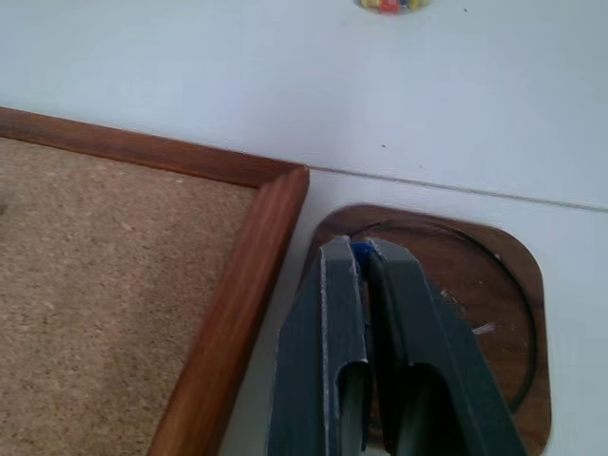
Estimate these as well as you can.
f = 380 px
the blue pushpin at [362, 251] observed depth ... 8.7 cm
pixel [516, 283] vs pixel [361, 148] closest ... Pixel [516, 283]
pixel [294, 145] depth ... 20.1 cm
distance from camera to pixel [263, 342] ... 14.6 cm
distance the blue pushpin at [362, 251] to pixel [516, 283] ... 9.8 cm
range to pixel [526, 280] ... 15.0 cm
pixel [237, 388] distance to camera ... 13.4 cm
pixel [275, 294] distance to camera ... 15.6 cm
